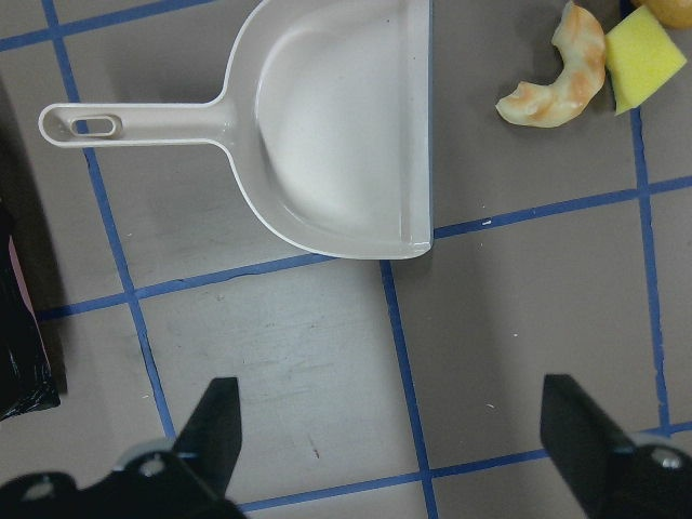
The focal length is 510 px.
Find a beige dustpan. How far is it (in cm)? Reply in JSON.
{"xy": [324, 130], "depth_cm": 44.3}
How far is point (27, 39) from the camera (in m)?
0.436
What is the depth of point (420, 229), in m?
0.452
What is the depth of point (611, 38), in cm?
41.0
